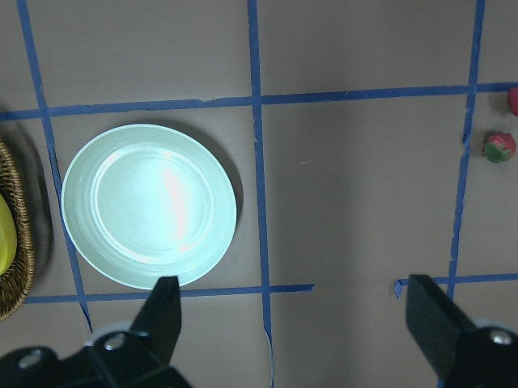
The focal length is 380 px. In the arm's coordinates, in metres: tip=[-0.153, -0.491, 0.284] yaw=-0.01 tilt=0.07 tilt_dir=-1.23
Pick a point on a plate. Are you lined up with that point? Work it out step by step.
Plate: pixel (148, 200)
Where the gripper would land: (274, 159)
Offset right in the picture: about -0.149 m
Offset up in the picture: about -0.044 m
Picture right, in the arm's axes = (cos(yaw), sin(yaw)) = (cos(-0.01), sin(-0.01)) = (1.000, -0.010)
Picture up, in the arm's axes = (-sin(yaw), cos(yaw)) = (0.010, 1.000)
Move = offset right * picture right + offset up * picture up = -0.149 * (1.000, -0.010) + (-0.044) * (0.010, 1.000) = (-0.149, -0.043) m
New position = tip + move = (-0.153, -0.491) + (-0.149, -0.043) = (-0.302, -0.534) m
Length of the move = sqrt((-0.149)^2 + (-0.043)^2) = 0.155 m
Lined up (within 0.02 m)? 0.155 >= 0.02, so no
